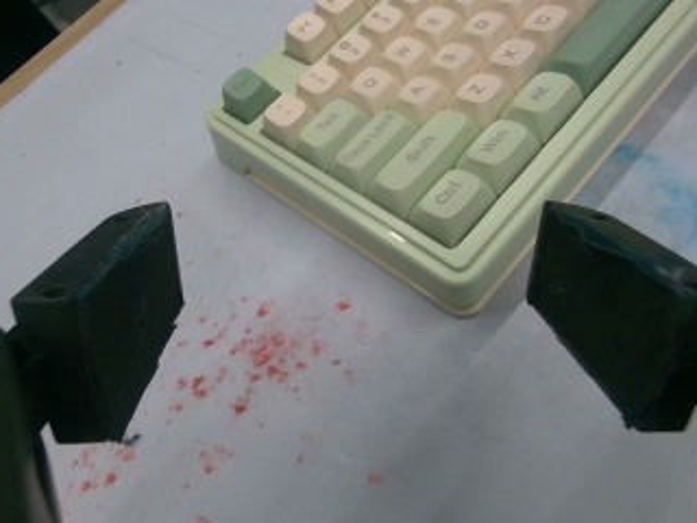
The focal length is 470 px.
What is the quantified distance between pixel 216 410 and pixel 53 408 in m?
0.097

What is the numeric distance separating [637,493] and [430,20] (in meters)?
0.171

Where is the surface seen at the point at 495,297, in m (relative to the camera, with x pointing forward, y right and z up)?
(0.154, 0.047, -0.012)

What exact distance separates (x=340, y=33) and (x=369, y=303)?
0.119 meters

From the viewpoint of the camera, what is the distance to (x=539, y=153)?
151mm

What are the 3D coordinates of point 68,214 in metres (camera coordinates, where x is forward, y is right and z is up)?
(0.248, -0.151, 0.025)

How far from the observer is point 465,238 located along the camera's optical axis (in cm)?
14.4

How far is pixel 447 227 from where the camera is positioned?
0.142 m

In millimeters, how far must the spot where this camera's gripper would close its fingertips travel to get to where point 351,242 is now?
69

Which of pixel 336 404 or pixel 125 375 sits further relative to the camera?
pixel 336 404

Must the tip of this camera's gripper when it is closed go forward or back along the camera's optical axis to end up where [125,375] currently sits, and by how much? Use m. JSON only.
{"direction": "back", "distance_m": 0.030}

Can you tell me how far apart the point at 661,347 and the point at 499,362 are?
7.2cm

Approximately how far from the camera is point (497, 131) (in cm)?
15.1

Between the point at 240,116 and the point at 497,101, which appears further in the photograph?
the point at 240,116

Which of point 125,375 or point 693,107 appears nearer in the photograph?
point 125,375

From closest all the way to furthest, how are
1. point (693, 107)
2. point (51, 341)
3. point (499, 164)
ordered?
point (51, 341), point (499, 164), point (693, 107)

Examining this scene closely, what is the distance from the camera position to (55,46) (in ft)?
1.364

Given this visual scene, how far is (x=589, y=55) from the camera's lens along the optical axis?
0.511 feet

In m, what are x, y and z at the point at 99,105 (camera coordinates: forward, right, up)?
(0.299, -0.162, 0.101)

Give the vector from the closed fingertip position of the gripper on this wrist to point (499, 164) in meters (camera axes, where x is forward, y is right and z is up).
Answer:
(0.037, 0.045, 0.025)

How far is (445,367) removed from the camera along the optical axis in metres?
0.148

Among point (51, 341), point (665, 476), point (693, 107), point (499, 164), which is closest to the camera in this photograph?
point (51, 341)

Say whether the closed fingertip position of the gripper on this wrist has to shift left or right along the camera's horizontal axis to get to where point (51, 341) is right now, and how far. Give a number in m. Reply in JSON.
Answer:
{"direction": "left", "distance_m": 0.045}

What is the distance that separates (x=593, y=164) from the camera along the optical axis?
159mm

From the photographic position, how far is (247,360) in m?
0.170

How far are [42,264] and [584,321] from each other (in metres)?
0.246

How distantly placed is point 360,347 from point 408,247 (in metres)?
0.038
